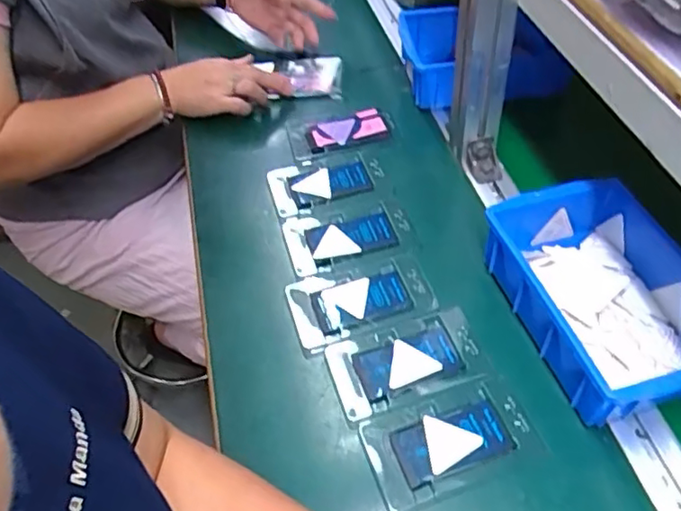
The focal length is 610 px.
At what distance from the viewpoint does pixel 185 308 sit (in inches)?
33.02

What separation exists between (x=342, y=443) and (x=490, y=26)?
40.9cm

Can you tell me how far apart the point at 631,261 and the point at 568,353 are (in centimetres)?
14.7

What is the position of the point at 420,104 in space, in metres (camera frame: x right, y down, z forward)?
(0.098, -0.185, 0.745)

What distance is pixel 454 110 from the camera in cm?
70.8

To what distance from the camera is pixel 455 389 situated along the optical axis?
490 mm

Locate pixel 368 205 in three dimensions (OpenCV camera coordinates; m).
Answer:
(0.029, -0.052, 0.635)

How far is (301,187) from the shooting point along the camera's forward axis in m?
0.666

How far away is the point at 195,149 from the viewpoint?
0.736 metres

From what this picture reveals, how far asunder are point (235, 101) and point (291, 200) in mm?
167

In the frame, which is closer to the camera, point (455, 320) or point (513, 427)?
point (513, 427)

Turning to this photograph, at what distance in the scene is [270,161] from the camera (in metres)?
0.709

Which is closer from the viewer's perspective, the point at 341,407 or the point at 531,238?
the point at 341,407

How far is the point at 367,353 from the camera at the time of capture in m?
0.523

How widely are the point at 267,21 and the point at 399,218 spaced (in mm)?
395

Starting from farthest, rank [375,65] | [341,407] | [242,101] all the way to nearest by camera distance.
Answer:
[375,65] > [242,101] > [341,407]

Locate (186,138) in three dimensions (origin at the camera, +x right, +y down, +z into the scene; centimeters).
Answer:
(-18.9, -14.4, 74.6)

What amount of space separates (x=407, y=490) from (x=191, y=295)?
0.471 metres

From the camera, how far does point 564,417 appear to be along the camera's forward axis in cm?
47.5

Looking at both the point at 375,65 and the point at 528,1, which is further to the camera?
the point at 375,65

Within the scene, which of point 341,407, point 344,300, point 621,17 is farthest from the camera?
point 344,300

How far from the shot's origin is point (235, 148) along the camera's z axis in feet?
2.430

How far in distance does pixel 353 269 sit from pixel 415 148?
0.188 metres
